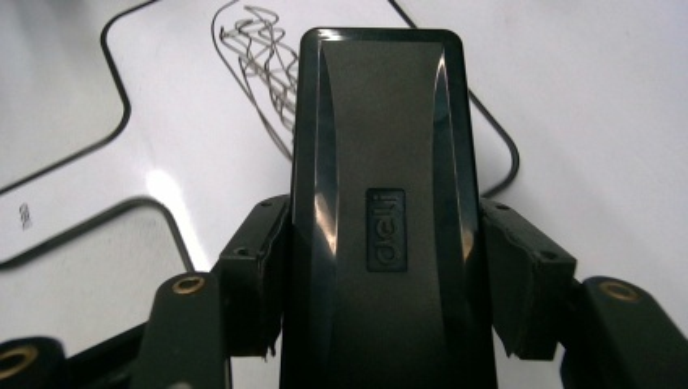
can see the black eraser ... Yes
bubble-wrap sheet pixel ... Not in this picture
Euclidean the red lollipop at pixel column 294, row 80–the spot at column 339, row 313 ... Not in view
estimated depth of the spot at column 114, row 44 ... 208 mm
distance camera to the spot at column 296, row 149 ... 84 mm
